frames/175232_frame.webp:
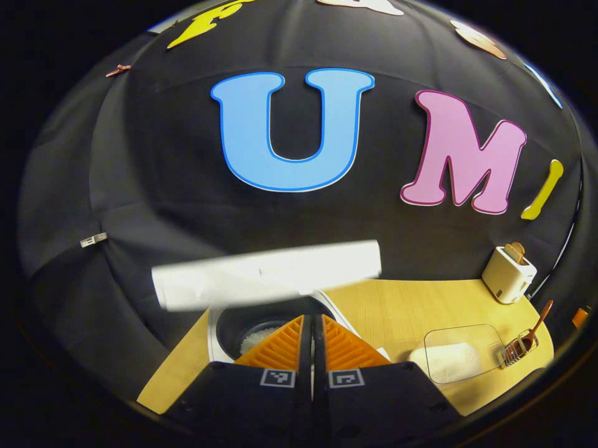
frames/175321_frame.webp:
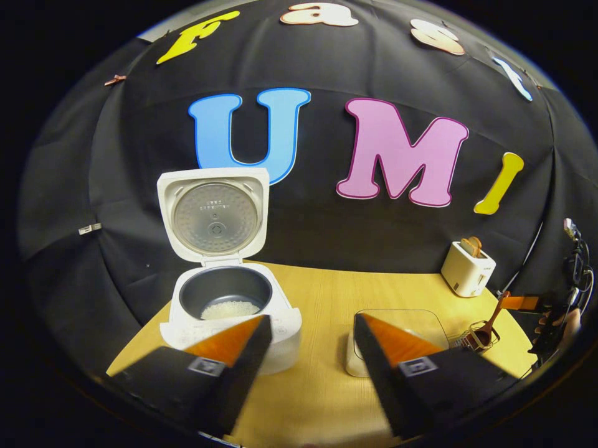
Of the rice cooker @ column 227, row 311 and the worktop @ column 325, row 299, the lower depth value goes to the rice cooker.
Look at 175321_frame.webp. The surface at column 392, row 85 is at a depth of 33.4 cm.
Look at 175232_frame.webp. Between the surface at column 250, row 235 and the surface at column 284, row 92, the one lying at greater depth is the surface at column 250, row 235.
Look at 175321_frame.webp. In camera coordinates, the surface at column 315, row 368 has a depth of 31.5 cm.
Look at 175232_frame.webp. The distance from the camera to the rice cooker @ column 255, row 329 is 36.4 cm.
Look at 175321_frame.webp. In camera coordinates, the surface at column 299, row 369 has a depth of 31.3 cm.
